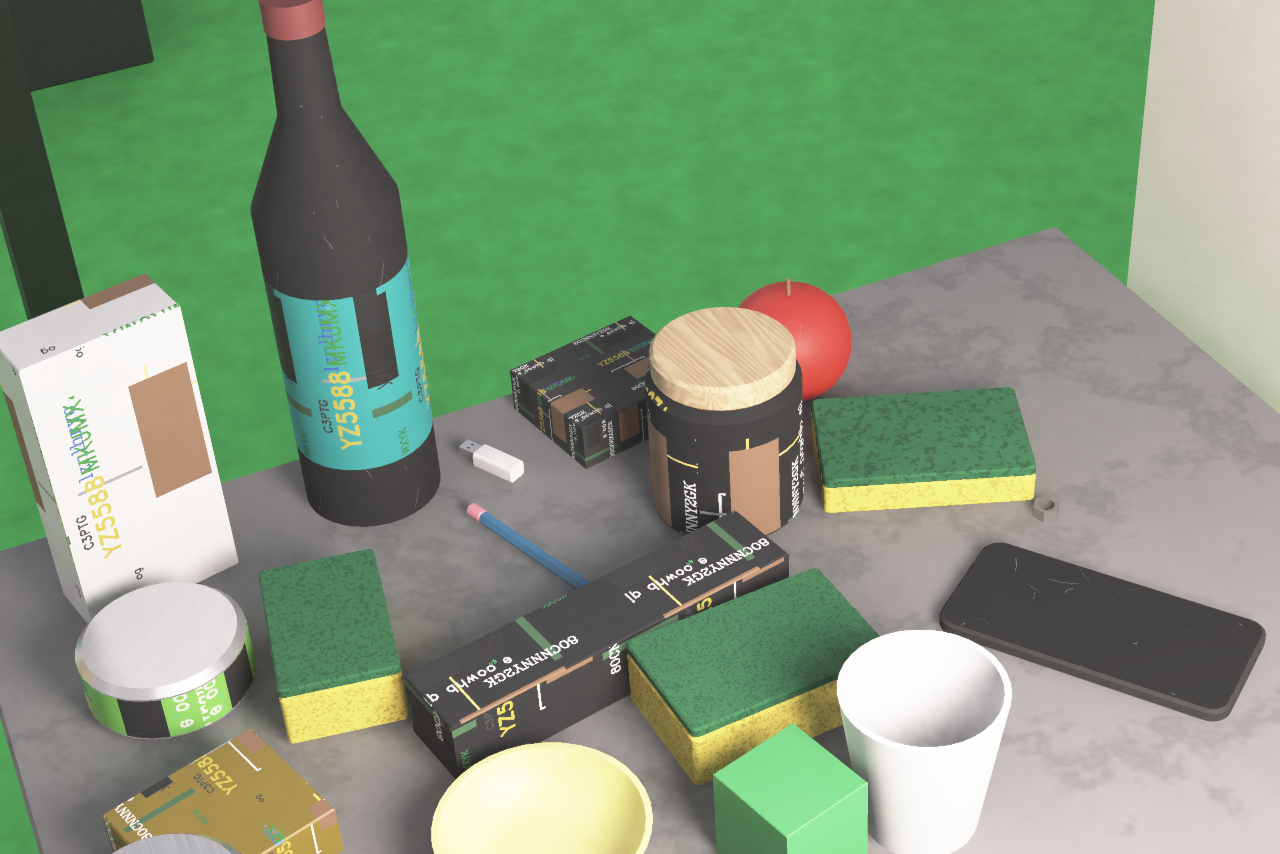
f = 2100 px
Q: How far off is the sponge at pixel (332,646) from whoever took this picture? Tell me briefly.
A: Measured from the camera, the sponge at pixel (332,646) is 102.6 cm away.
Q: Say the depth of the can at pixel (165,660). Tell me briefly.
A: The can at pixel (165,660) has a depth from the camera of 102.9 cm.
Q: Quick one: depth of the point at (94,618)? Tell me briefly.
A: The camera sees the point at (94,618) at a depth of 105.6 cm.
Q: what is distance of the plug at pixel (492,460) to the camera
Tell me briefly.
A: Seen from the camera, the plug at pixel (492,460) lies at a depth of 118.1 cm.
